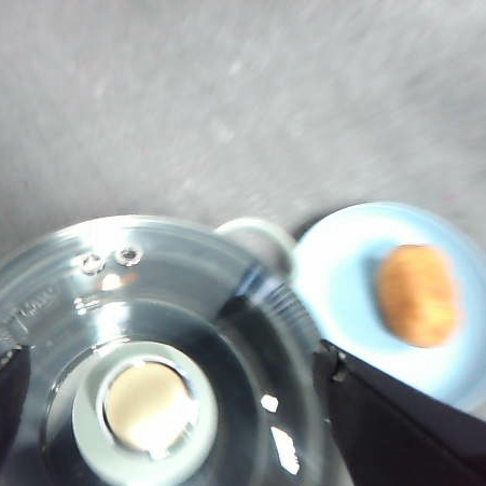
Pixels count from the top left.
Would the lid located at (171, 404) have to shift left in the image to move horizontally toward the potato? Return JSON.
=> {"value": "no"}
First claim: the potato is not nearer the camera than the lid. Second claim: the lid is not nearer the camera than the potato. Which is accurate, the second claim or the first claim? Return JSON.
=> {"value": "the first claim"}
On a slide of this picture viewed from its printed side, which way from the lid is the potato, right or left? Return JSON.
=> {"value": "right"}
